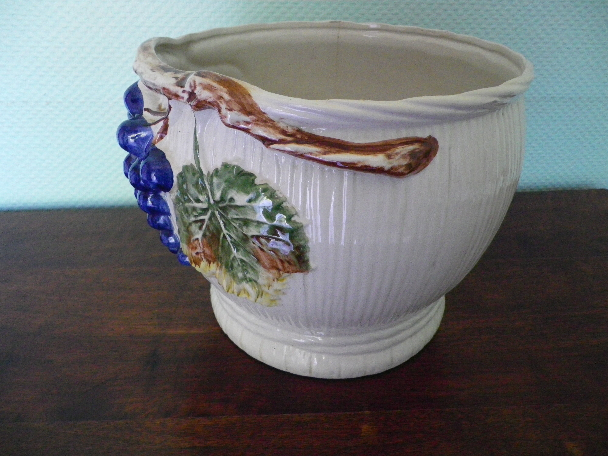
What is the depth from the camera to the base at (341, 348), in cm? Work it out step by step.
Edges: (212, 309), (442, 319)
True size across the line of sight ≈ 20.9 cm
Size in pixels = √((442 - 212)² + (319 - 309)²) = 230 px
Focal length ≈ 490 px
Depth = focal length · true size / size in pixels = 490 · 20.9 / 230 = 44.5 cm
